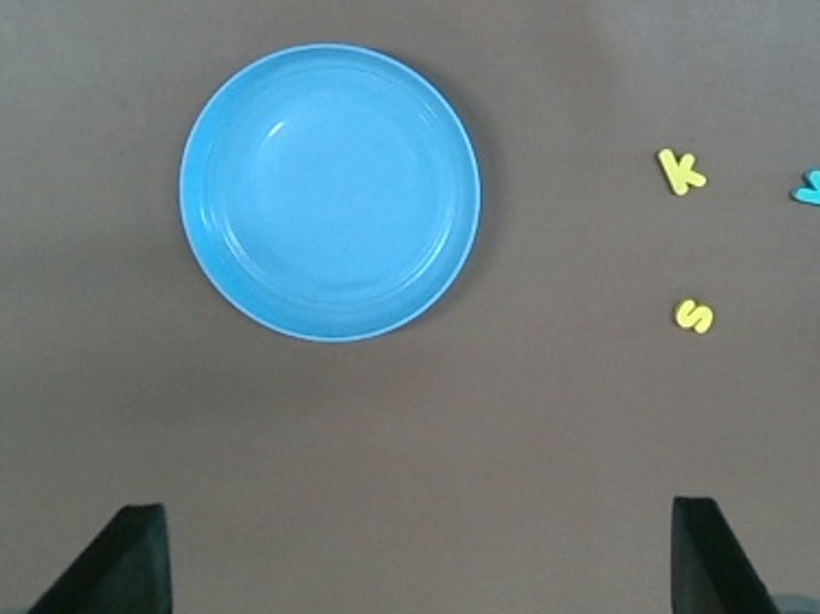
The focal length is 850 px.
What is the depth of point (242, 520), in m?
0.61
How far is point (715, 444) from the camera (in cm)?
60.4
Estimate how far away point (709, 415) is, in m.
0.60
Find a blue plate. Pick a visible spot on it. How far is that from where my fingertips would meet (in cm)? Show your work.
Where the fingertips would meet: pixel (425, 517), depth ≈ 16.4 cm
Blue plate: pixel (327, 174), depth ≈ 57.5 cm
Ahead = object depth − fingertip depth = 57.5 − 16.4 = 41.1 cm
Right of the fingertips ≈ -9.1 cm
Down from the fingertips ≈ -7.7 cm
Straight-line distance = √(ahead² + right² + down²) = √(41.1² + (-9.1)² + (-7.7)²) = 42.8 cm
